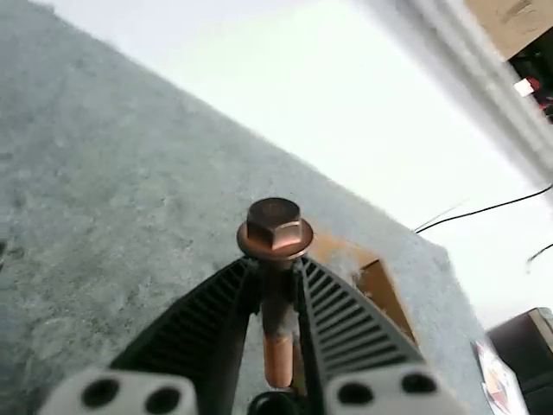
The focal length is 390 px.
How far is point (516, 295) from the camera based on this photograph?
1052 mm

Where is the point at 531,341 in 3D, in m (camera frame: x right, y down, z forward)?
(0.728, 0.390, 1.115)

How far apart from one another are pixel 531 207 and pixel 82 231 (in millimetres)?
821

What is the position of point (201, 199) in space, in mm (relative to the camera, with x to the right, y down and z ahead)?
(-71, -6, 364)

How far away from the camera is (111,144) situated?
32.8 cm

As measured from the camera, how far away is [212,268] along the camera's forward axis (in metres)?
0.32

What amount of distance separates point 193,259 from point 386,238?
39.5 cm

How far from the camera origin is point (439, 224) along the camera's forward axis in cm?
76.1

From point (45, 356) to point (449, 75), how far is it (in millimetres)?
540

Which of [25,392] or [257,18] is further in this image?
[257,18]

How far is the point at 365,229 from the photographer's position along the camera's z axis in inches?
23.12

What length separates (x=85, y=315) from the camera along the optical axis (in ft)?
0.75

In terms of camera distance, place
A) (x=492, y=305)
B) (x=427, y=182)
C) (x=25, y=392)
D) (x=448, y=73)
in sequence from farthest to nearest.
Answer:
1. (x=492, y=305)
2. (x=427, y=182)
3. (x=448, y=73)
4. (x=25, y=392)

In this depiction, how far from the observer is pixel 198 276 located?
304mm

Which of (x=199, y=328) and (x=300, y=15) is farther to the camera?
(x=300, y=15)

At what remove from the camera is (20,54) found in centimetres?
31.7

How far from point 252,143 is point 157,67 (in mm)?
143

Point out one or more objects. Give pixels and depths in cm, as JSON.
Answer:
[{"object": "bolt", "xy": [275, 228], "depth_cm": 11.6}, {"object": "cardboard box", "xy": [367, 275], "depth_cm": 46.1}]
